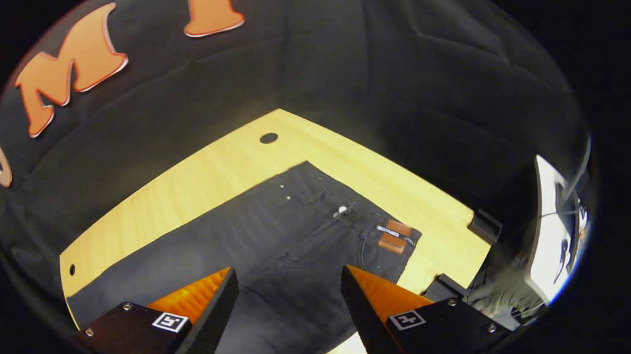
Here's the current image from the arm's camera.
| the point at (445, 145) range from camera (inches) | 31.2 |
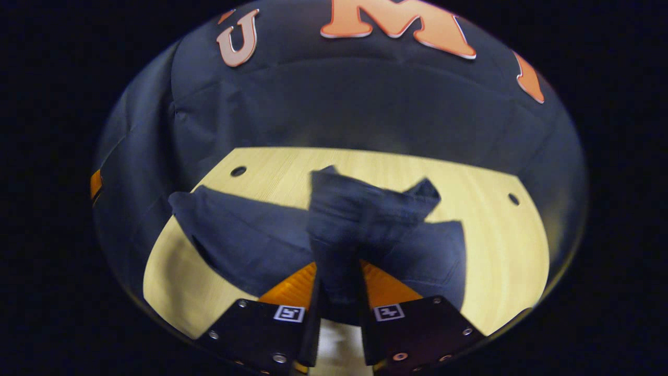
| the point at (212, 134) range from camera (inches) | 21.8 |
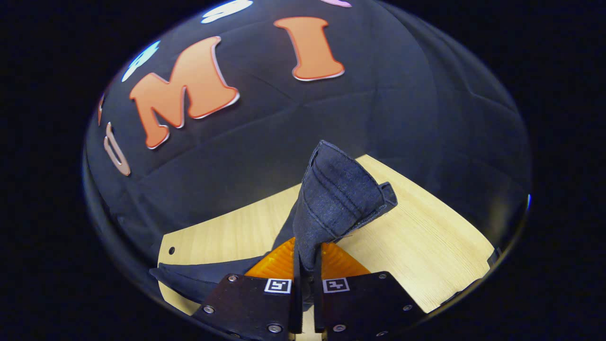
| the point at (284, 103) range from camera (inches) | 12.4 |
